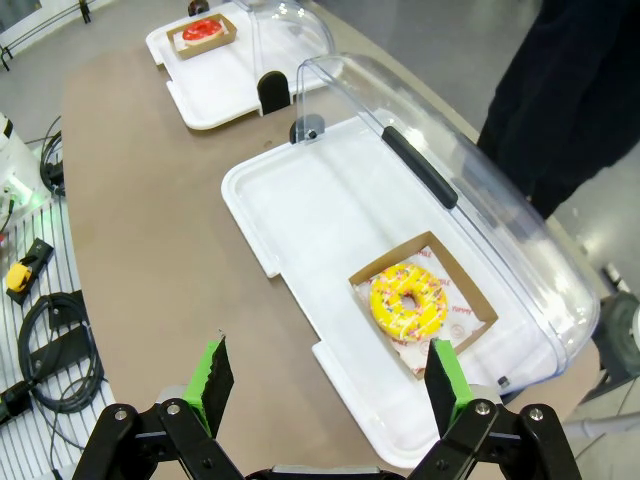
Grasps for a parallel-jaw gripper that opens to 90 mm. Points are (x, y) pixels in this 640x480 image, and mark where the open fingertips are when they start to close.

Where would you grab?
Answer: [[409, 186], [451, 173]]

